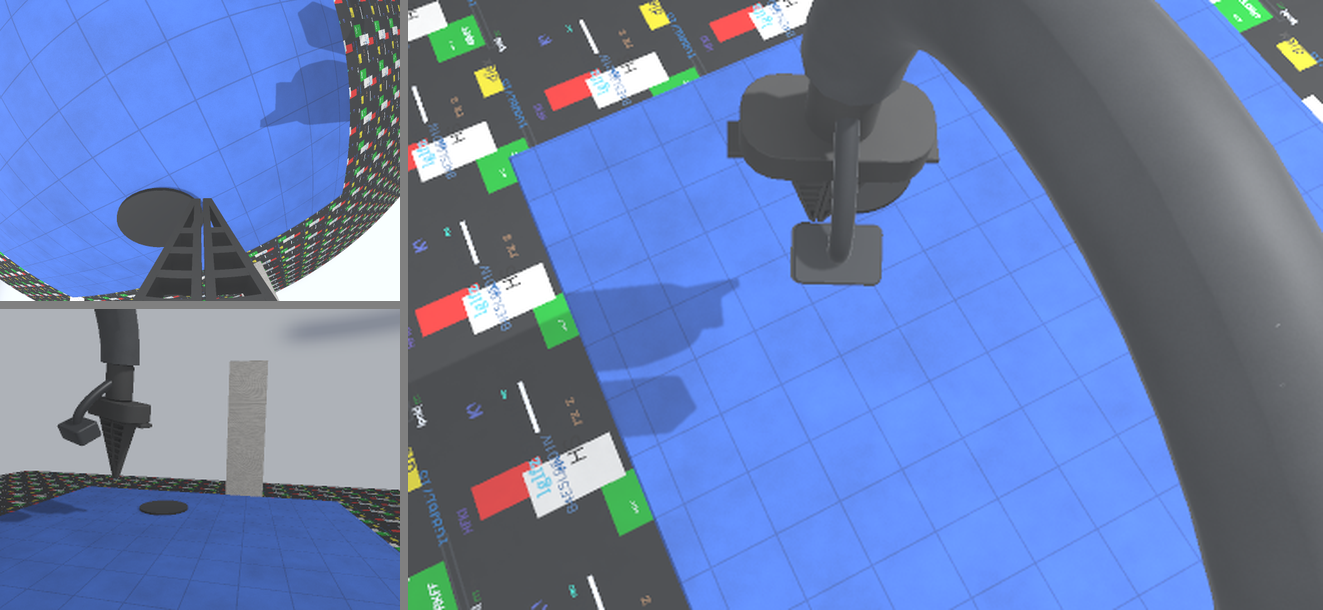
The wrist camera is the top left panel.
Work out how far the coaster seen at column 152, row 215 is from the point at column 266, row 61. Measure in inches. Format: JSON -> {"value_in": 7.0}
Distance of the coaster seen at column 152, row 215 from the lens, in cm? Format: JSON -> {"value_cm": 18.3}
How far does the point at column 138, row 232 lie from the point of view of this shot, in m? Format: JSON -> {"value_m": 0.192}
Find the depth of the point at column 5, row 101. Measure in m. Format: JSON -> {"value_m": 0.099}
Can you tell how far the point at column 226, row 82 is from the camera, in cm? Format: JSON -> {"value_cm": 13.8}
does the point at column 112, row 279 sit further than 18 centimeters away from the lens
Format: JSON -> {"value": true}
